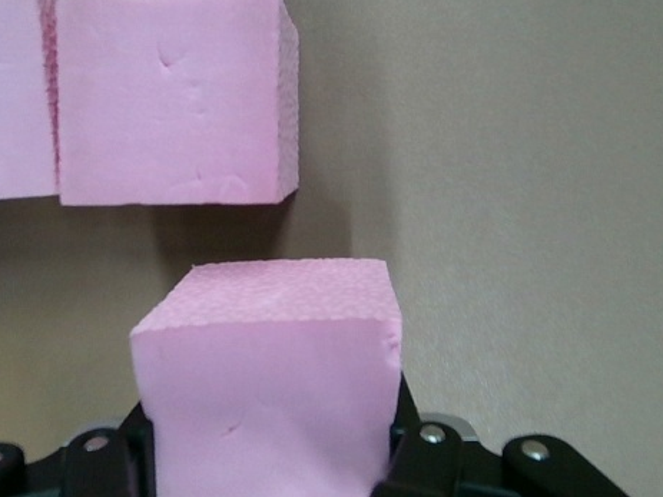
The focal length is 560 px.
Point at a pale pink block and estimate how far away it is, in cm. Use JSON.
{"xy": [267, 360], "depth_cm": 12.0}
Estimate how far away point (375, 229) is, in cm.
21.3
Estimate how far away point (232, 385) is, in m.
0.12
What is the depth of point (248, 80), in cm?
15.1
